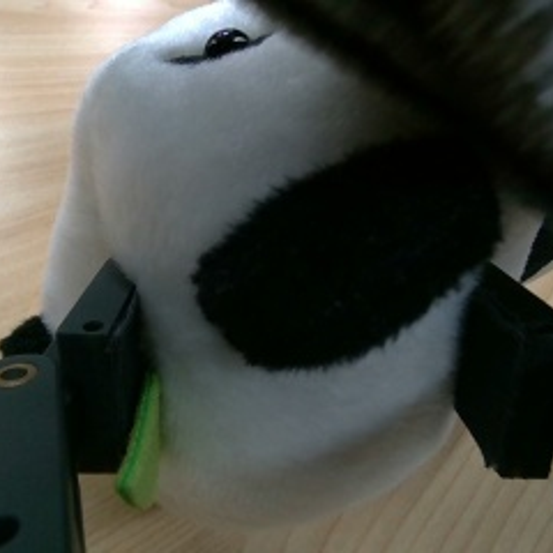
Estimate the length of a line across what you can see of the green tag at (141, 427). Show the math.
Actual size ≈ 2.2 cm
Endpoints: (134, 505), (147, 374)
Apparent size = √((147 − 134)² + (505 − 374)²) = 132 px
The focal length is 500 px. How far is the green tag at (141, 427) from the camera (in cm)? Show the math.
Distance from the camera = focal length × actual size / apparent size = 500 × 2.2 / 132 = 8.3 cm
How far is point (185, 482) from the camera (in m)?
0.097
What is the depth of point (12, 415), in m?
0.062
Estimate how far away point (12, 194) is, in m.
0.205
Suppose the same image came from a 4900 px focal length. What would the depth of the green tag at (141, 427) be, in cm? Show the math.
Distance from the camera = focal length × actual size / apparent size = 4900 × 2.2 / 132 = 81.7 cm
